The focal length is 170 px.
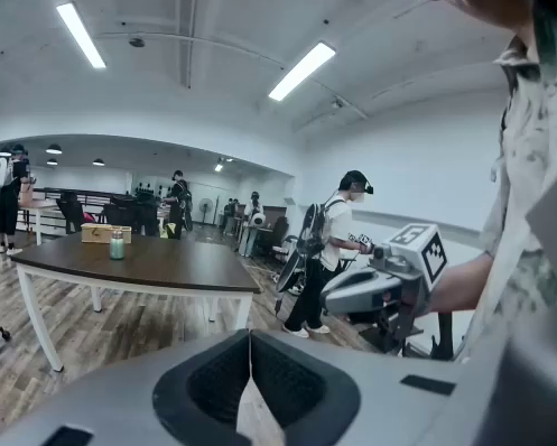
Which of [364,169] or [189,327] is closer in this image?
[189,327]

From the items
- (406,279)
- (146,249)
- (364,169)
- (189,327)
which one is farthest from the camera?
(364,169)

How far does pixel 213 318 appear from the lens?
59.42 inches

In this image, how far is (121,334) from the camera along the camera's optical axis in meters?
0.846

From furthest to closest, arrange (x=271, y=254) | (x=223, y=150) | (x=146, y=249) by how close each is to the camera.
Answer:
(x=271, y=254), (x=223, y=150), (x=146, y=249)

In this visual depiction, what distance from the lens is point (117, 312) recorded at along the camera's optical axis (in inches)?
41.20

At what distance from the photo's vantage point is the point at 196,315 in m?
1.499

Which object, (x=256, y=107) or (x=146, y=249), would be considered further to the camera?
(x=256, y=107)

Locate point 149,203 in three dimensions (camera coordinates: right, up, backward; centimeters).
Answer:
(-188.9, 34.4, -208.6)

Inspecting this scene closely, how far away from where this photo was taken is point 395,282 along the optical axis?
19.0cm

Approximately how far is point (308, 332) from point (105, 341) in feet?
6.514

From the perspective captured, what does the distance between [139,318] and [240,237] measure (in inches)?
165.54

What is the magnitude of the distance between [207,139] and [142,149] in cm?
295.0

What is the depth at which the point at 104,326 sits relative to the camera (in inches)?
32.17

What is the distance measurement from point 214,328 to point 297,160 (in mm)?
4062

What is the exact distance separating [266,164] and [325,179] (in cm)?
138.6

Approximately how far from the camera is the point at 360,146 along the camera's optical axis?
9.550 ft

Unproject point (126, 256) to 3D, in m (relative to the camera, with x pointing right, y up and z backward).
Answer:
(-0.810, -0.159, -0.675)

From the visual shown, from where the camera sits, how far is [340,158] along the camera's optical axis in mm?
3305

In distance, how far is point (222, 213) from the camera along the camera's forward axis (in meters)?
5.677

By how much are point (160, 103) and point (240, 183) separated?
3.514 m

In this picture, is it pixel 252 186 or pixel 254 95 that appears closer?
pixel 254 95

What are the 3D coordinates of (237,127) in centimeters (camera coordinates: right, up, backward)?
(-86.1, 217.3, -351.8)
